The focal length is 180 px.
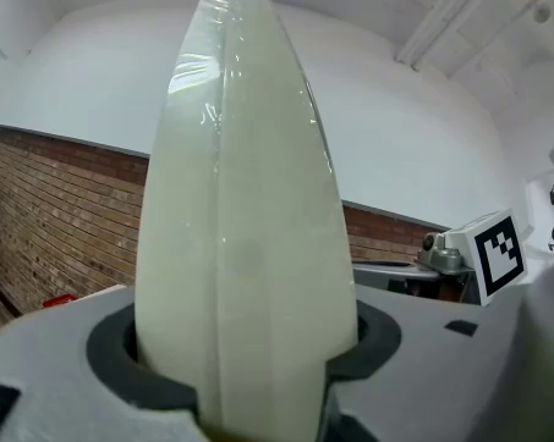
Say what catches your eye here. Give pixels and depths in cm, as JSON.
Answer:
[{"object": "folder", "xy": [246, 242], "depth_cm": 7.1}]

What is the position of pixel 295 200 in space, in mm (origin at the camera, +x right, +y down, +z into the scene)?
(8, -8, 75)

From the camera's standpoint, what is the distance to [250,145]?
7.6cm

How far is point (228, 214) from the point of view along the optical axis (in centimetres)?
7.1

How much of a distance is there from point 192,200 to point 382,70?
1.652m

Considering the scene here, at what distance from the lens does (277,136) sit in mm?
78

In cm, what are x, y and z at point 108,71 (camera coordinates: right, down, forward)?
(-106.3, -93.0, 62.6)

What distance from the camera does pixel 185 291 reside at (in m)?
0.064

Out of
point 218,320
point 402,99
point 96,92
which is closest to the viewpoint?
point 218,320

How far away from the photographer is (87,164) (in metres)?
0.725

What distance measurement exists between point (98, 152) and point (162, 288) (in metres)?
1.294

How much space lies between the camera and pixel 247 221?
0.235 ft

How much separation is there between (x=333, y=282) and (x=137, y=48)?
1.606 metres

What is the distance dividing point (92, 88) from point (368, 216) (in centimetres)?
189.2

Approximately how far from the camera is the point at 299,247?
0.073 metres

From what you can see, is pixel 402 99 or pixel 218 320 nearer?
pixel 218 320

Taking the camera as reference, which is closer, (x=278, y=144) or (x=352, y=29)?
(x=278, y=144)

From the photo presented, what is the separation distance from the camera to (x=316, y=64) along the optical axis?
2.952 feet
